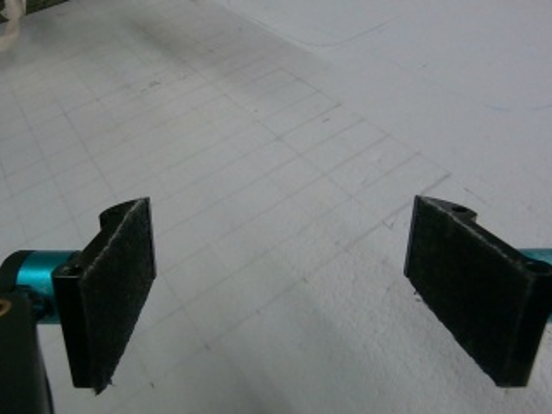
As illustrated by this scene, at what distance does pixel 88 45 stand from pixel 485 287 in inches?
13.42

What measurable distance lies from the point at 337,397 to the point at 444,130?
0.155 m

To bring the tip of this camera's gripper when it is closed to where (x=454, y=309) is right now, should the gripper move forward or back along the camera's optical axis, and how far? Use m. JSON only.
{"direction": "back", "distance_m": 0.025}

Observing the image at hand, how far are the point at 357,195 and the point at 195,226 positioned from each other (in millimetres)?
80

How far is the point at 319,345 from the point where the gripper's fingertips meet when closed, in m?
0.056

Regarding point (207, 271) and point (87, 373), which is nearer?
point (87, 373)

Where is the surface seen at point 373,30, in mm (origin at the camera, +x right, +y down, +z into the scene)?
(74, -136, 294)

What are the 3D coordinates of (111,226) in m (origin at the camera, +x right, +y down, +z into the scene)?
(-0.037, 0.005, 0.082)

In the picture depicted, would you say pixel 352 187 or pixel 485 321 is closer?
pixel 485 321

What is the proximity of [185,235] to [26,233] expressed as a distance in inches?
3.28

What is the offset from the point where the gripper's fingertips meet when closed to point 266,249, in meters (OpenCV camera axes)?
(-0.003, 0.012, 0.056)

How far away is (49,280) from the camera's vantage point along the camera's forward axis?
2.77 inches

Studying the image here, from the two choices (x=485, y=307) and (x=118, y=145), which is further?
(x=118, y=145)

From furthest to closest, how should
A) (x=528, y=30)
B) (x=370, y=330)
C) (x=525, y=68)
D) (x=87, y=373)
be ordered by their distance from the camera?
(x=528, y=30)
(x=525, y=68)
(x=370, y=330)
(x=87, y=373)

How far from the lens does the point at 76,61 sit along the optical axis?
0.949 feet

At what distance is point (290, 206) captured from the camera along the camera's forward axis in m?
0.184

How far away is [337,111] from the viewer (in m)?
0.230

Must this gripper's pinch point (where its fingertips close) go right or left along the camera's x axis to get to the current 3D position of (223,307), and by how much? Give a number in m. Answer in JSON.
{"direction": "left", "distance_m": 0.020}

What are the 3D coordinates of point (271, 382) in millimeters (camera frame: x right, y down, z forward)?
(-2, 62, 132)

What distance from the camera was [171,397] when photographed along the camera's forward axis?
12.9 cm

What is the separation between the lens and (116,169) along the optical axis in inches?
8.07

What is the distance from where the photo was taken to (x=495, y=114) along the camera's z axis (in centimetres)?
22.2

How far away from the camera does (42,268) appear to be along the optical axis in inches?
2.84

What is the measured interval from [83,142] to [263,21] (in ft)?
0.601

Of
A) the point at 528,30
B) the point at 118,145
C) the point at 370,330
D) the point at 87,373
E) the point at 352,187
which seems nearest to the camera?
the point at 87,373

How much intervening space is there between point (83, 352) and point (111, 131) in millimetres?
191

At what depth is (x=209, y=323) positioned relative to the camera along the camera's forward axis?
146 millimetres
